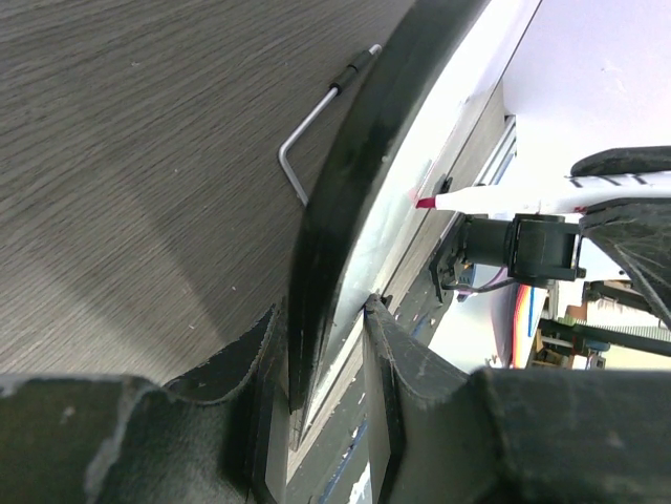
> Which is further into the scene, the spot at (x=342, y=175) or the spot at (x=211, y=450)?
The spot at (x=342, y=175).
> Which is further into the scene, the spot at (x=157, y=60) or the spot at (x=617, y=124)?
The spot at (x=617, y=124).
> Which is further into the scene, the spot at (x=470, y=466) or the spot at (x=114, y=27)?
The spot at (x=114, y=27).
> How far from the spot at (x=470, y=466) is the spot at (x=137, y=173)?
7.6 inches.
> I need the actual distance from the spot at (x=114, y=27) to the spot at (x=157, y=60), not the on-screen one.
0.8 inches.
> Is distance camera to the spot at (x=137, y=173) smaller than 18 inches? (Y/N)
Y.
